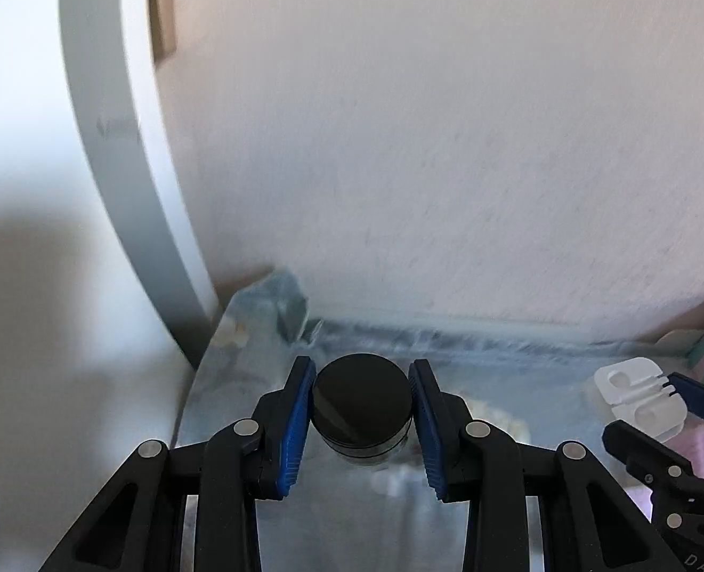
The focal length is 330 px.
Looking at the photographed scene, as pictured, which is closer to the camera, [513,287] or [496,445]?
[496,445]

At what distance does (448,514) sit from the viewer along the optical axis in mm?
182

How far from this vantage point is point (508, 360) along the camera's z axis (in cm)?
26.6

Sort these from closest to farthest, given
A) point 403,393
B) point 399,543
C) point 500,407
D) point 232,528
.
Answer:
point 232,528 < point 403,393 < point 399,543 < point 500,407

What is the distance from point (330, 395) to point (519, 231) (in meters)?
0.164

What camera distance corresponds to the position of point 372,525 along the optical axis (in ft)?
0.590

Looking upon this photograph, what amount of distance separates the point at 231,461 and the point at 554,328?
0.266 metres

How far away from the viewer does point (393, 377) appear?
10.5cm

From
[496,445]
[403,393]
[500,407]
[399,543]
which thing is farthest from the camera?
[500,407]

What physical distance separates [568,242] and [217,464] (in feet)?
0.759

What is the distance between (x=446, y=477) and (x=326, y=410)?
0.048 metres

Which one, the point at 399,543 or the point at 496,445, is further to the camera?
the point at 399,543

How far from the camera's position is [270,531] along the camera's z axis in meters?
0.175

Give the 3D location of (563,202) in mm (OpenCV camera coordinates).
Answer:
(134, -55, 172)

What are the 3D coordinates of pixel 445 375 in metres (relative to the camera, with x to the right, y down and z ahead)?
(0.081, 0.077, 0.267)

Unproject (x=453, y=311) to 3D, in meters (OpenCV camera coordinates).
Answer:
(0.080, 0.019, 0.248)

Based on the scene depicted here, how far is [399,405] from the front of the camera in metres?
0.100

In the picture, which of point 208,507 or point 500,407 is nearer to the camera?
point 208,507

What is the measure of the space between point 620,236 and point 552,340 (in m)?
0.114

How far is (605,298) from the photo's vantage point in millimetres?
207

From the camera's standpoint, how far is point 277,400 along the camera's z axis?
9.3 centimetres

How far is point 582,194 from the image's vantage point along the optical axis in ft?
0.539

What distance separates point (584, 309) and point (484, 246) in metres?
0.112
